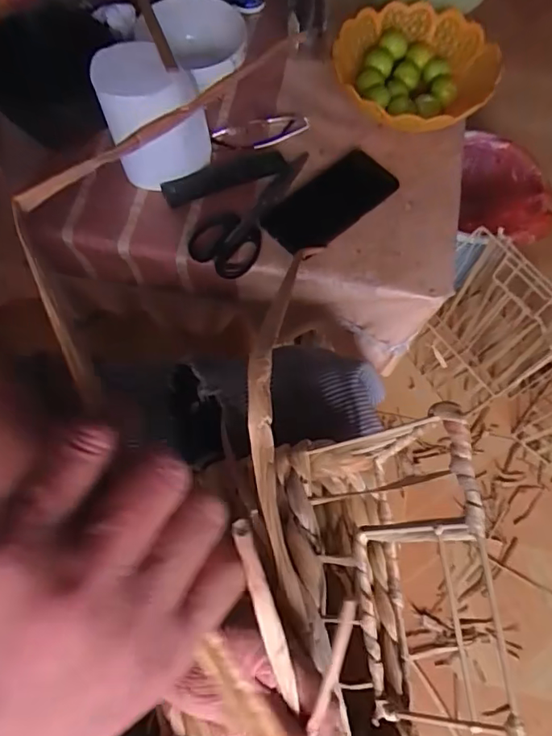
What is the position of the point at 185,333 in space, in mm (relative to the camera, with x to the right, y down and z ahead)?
(-136, -53, 767)

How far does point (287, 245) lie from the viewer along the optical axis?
56.7 centimetres

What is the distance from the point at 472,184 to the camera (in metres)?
0.946

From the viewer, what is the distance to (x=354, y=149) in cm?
62.7

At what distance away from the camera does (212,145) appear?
24.68 inches

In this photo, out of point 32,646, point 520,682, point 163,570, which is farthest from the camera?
point 520,682

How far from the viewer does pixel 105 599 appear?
0.162 meters

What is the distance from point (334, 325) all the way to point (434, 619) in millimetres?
522

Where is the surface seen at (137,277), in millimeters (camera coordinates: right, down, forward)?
(-172, -112, 631)

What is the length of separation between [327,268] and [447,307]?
0.530 m

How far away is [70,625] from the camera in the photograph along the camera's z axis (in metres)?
0.155

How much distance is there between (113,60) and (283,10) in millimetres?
338

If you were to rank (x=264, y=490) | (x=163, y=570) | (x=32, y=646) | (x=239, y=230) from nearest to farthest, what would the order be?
1. (x=32, y=646)
2. (x=163, y=570)
3. (x=264, y=490)
4. (x=239, y=230)

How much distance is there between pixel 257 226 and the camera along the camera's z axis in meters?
0.577

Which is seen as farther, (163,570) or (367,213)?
(367,213)

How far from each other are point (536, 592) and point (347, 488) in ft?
1.954

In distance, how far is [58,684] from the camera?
6.17 inches

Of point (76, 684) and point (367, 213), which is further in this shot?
point (367, 213)

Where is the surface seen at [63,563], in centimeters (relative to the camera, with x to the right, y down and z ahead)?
(-6.6, 6.1, 16.0)

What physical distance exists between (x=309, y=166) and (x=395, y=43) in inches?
8.47

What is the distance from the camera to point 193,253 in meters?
0.571

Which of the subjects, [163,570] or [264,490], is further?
[264,490]

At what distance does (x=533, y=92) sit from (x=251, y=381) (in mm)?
1537
